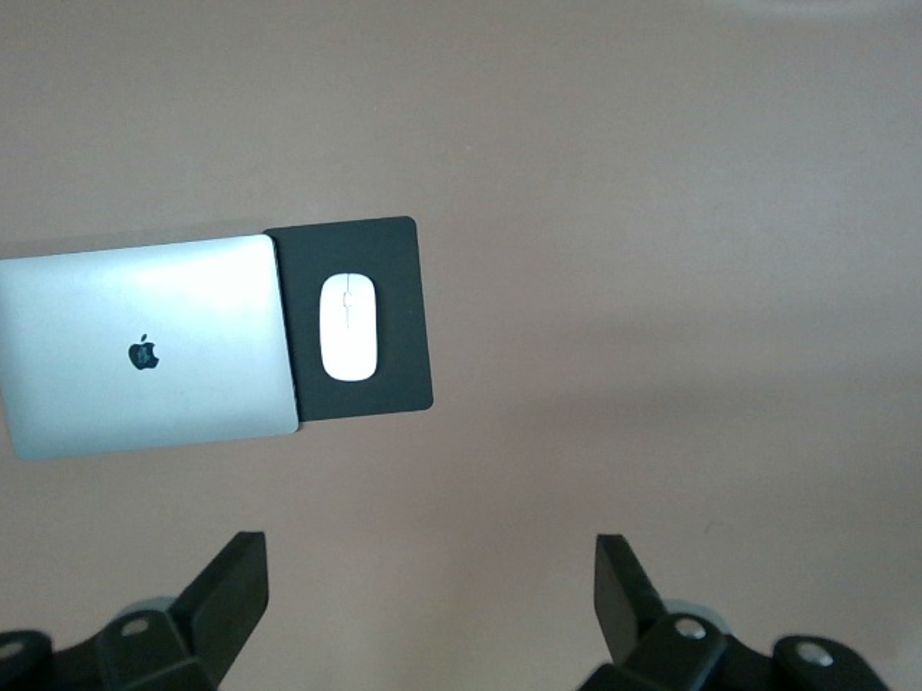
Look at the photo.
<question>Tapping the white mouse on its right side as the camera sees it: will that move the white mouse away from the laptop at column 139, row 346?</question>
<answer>no</answer>
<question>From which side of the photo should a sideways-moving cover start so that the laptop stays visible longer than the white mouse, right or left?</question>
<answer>right</answer>
